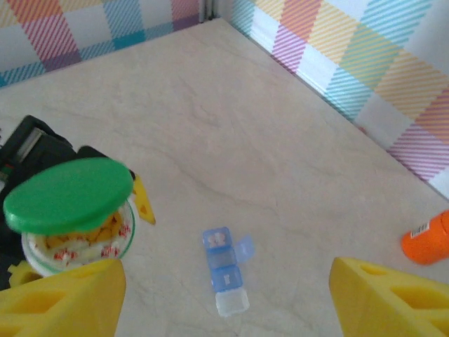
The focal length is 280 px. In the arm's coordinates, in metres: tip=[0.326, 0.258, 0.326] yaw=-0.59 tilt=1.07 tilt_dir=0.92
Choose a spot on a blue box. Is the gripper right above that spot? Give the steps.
Blue box: at (226, 270)
Going straight down, the gripper lands at: (199, 336)
Error right in the picture ≈ 0.035 m
Error up in the picture ≈ 0.076 m
Picture right, in the arm's axes = (cos(yaw), sin(yaw)) = (cos(-0.59), sin(-0.59)) = (0.831, -0.556)
Picture up, in the arm's axes = (-sin(yaw), cos(yaw)) = (0.556, 0.831)
Move = error right · picture right + error up · picture up = 0.035 · (0.831, -0.556) + 0.076 · (0.556, 0.831) = (0.071, 0.044) m
Goal = tip + move = (0.326, 0.258) + (0.071, 0.044) = (0.397, 0.302) m
Distance to move = √(0.071² + 0.044²) = 0.084 m
Lined up (within 0.02 m)? 0.084 ≥ 0.02, so no
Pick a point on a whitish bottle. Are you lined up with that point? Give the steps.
Whitish bottle: at (78, 242)
Going straight down, the gripper lands at: (199, 336)
Error right in the picture ≈ -0.053 m
Error up in the picture ≈ 0.011 m
Picture right, in the arm's axes = (cos(yaw), sin(yaw)) = (cos(-0.59), sin(-0.59)) = (0.831, -0.556)
Picture up, in the arm's axes = (-sin(yaw), cos(yaw)) = (0.556, 0.831)
Move = error right · picture right + error up · picture up = -0.053 · (0.831, -0.556) + 0.011 · (0.556, 0.831) = (-0.038, 0.039) m
Goal = tip + move = (0.326, 0.258) + (-0.038, 0.039) = (0.288, 0.297) m
Distance to move = √((-0.038)² + 0.039²) = 0.054 m
Lined up (within 0.02 m)? 0.054 ≥ 0.02, so no
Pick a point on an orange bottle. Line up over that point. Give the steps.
Orange bottle: at (426, 240)
Going straight down, the gripper lands at: (199, 336)
Error right in the picture ≈ 0.308 m
Error up in the picture ≈ 0.109 m
Picture right, in the arm's axes = (cos(yaw), sin(yaw)) = (cos(-0.59), sin(-0.59)) = (0.831, -0.556)
Picture up, in the arm's axes = (-sin(yaw), cos(yaw)) = (0.556, 0.831)
Move = error right · picture right + error up · picture up = 0.308 · (0.831, -0.556) + 0.109 · (0.556, 0.831) = (0.317, -0.081) m
Goal = tip + move = (0.326, 0.258) + (0.317, -0.081) = (0.643, 0.177) m
Distance to move = √(0.317² + (-0.081)²) = 0.327 m
Lined up to begin with (within 0.02 m)? 0.327 ≥ 0.02, so no
